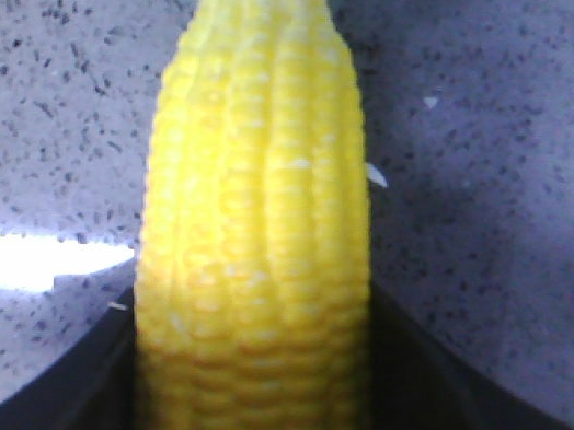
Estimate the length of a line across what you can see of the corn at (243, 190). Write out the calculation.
Actual size ≈ 4.0 cm
Edge pixels: (147, 190), (366, 190)
Apparent size = 366 − 147 = 219 px
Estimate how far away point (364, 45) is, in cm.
13.3
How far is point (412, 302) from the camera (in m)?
0.137
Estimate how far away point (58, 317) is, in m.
0.137
